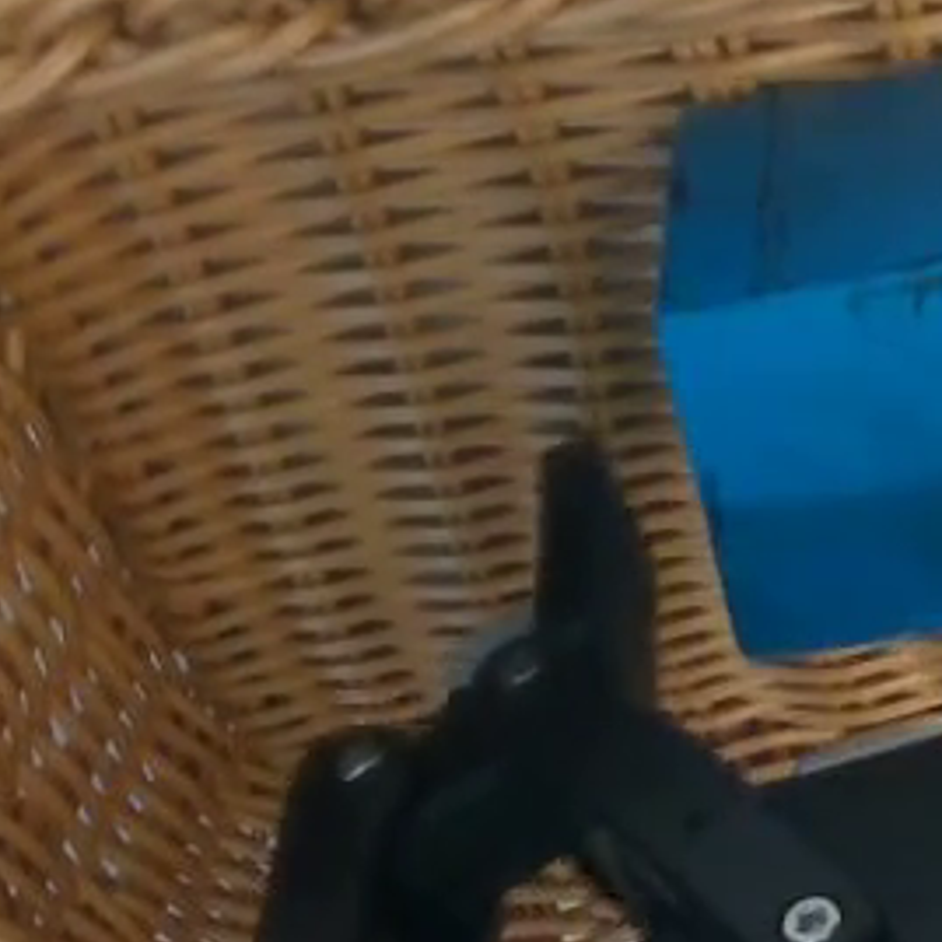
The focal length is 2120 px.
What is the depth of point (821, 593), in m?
0.25
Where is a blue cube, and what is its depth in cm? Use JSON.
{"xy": [908, 355], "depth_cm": 22.8}
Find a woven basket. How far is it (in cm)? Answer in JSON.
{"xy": [54, 425], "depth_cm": 30.7}
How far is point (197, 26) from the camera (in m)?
0.21
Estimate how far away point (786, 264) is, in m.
0.23
